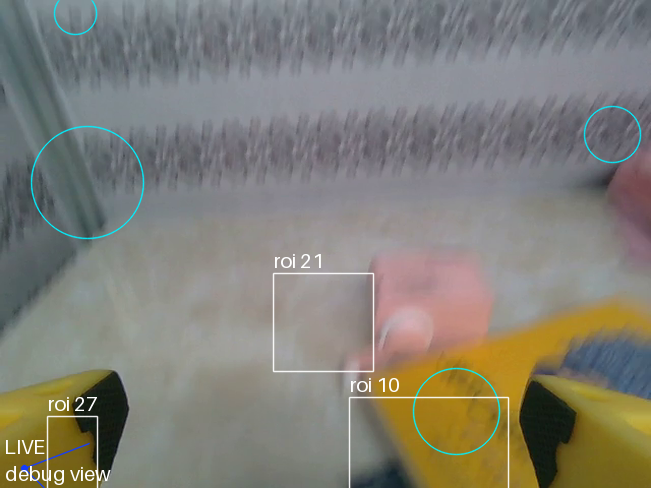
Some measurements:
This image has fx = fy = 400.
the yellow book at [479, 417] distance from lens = 22.2 cm
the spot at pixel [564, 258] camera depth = 38.8 cm
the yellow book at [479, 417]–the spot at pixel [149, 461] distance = 19.8 cm
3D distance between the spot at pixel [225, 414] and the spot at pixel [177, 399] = 3.9 cm
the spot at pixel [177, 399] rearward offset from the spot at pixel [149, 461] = 3.8 cm
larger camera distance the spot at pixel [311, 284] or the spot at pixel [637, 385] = The spot at pixel [311, 284]
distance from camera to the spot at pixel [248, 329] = 33.8 cm
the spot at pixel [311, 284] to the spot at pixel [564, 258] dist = 25.0 cm
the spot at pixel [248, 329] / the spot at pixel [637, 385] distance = 27.0 cm
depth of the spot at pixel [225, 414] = 26.5 cm
